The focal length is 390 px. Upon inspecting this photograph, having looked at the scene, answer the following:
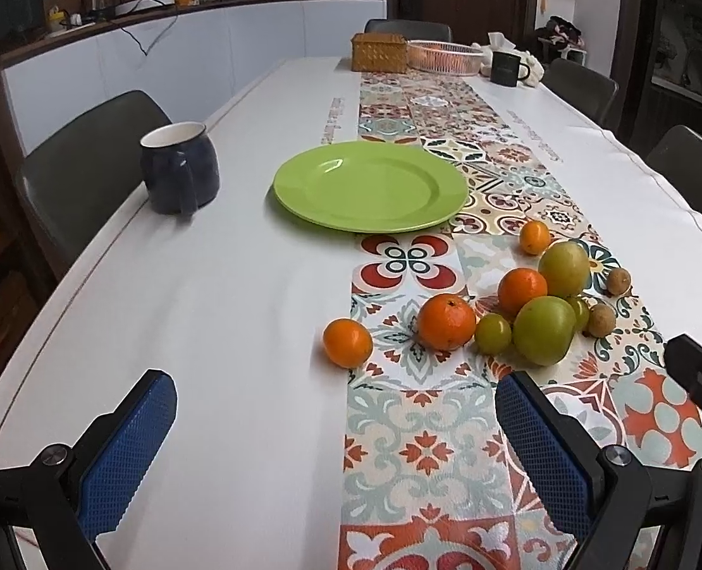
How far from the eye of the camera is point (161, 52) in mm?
1147

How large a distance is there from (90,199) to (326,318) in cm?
36.6

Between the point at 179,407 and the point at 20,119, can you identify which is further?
the point at 20,119

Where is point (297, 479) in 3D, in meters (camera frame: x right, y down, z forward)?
(-0.030, 0.112, 0.202)

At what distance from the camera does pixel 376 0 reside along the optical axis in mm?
1643

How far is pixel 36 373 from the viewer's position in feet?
0.78

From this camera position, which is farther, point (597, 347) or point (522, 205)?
point (522, 205)

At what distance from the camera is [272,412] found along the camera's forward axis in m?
0.23

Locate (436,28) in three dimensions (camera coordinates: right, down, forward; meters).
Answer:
(0.361, -1.045, 1.315)

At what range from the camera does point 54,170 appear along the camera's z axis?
365 mm

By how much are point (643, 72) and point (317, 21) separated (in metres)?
1.81

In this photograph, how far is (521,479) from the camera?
198 millimetres

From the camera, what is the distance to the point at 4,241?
0.75m

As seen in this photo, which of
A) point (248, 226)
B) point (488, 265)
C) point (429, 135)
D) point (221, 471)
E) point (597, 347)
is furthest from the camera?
point (429, 135)

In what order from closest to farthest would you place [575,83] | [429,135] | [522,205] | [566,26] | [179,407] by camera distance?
[179,407] → [522,205] → [429,135] → [575,83] → [566,26]

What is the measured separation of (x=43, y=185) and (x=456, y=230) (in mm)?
479

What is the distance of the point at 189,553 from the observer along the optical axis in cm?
16.2

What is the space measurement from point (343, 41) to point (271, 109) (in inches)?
57.79

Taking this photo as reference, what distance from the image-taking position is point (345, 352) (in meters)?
0.25

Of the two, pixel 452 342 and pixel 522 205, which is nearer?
pixel 452 342

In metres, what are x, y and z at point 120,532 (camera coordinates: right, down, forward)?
(-0.131, 0.147, 0.163)

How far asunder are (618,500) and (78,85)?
4.046 feet

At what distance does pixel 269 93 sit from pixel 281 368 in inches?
29.40
